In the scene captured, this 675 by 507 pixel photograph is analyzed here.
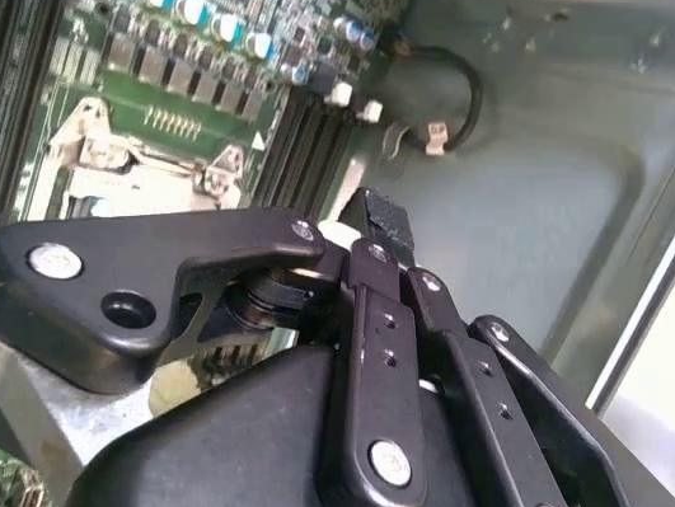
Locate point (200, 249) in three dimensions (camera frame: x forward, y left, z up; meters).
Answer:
(0.091, 0.025, 0.001)

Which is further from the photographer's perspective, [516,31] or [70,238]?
[516,31]

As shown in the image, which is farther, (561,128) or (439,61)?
(439,61)

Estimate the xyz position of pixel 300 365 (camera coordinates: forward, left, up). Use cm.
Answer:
(8.4, 0.6, -1.9)

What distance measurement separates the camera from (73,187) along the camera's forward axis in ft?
0.561

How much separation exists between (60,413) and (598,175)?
0.171 m

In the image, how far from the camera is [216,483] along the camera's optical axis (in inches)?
2.31

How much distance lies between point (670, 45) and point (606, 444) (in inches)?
4.95

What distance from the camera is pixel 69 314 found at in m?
0.065

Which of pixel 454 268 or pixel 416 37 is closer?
pixel 454 268

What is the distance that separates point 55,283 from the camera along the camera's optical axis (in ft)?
0.222

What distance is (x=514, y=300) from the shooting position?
187 mm

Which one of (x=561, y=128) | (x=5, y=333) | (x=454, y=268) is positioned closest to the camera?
(x=5, y=333)

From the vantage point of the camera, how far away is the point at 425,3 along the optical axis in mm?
228

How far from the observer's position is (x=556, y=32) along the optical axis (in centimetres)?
17.6

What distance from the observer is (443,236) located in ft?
0.698

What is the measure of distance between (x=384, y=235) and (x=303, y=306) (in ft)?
0.136

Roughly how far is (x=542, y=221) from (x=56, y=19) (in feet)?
0.568

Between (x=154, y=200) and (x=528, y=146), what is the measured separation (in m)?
0.143

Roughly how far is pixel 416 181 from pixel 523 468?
0.166 metres

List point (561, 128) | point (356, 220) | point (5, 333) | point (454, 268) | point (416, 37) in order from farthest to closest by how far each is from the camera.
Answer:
point (416, 37)
point (454, 268)
point (561, 128)
point (356, 220)
point (5, 333)

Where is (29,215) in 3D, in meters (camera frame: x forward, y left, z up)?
(0.169, 0.102, 0.013)

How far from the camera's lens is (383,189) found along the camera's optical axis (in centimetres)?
23.9
